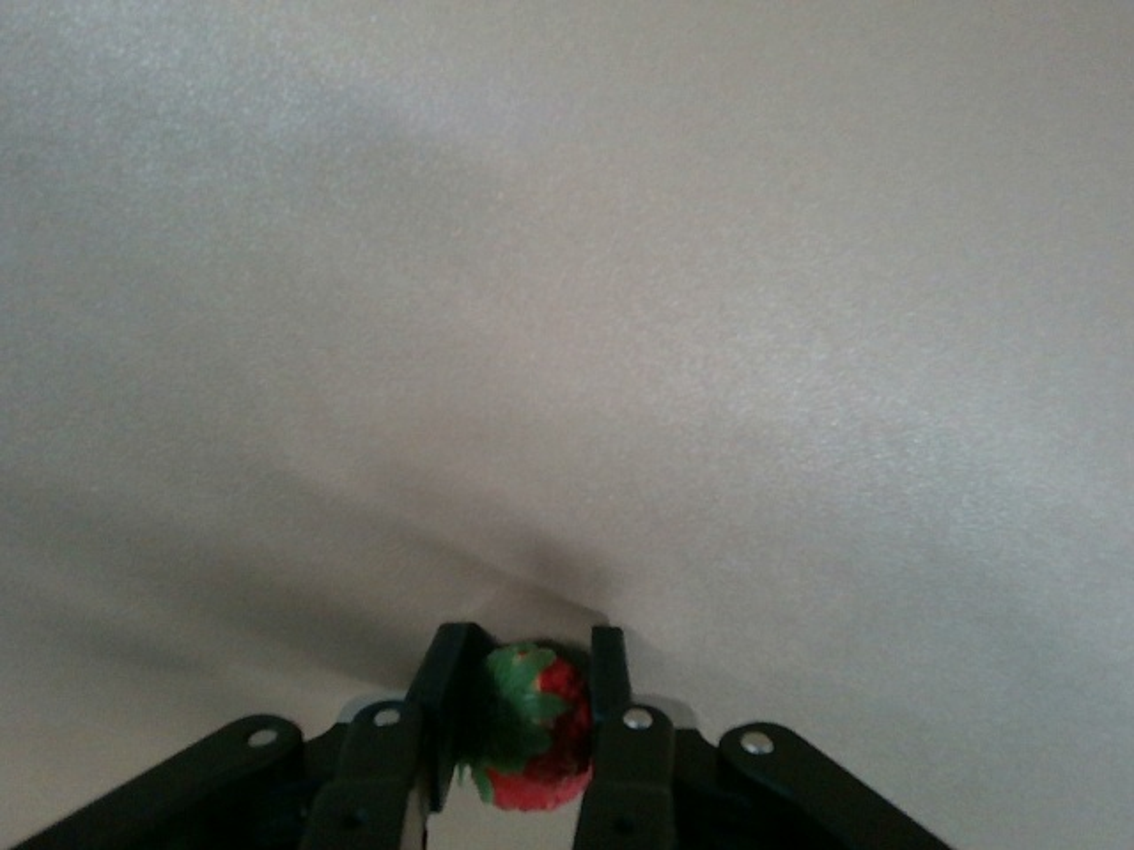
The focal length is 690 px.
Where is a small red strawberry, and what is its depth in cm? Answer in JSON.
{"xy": [528, 748], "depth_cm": 13.5}
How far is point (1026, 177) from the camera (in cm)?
14.3
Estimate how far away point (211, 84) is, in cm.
13.1
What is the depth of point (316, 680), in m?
0.153
